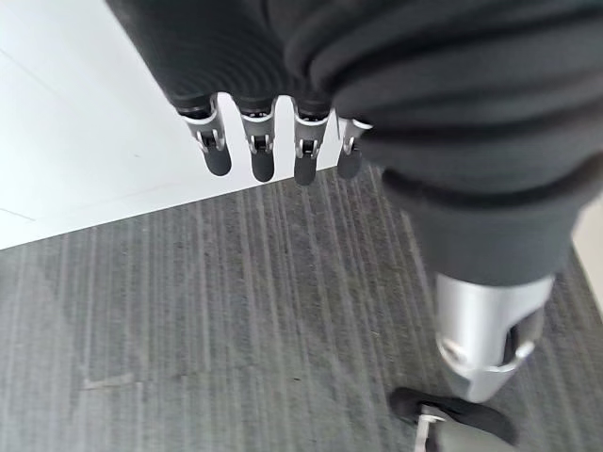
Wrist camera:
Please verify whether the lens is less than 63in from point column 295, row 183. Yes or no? yes
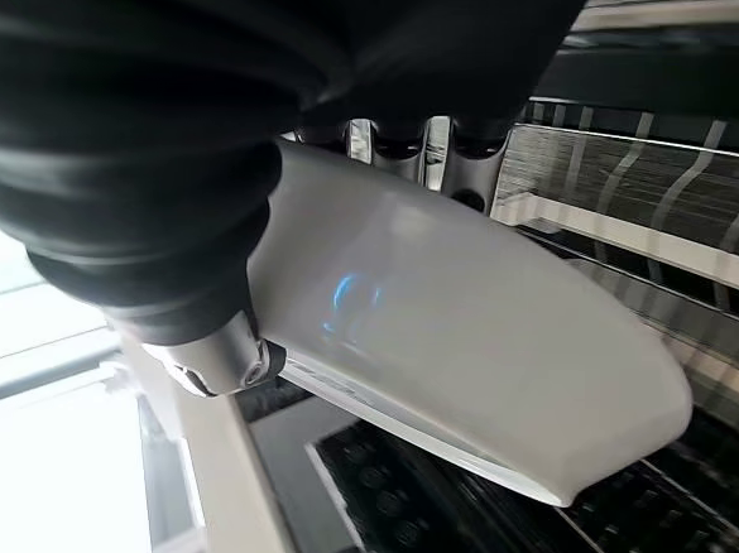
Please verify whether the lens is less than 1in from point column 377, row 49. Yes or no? no
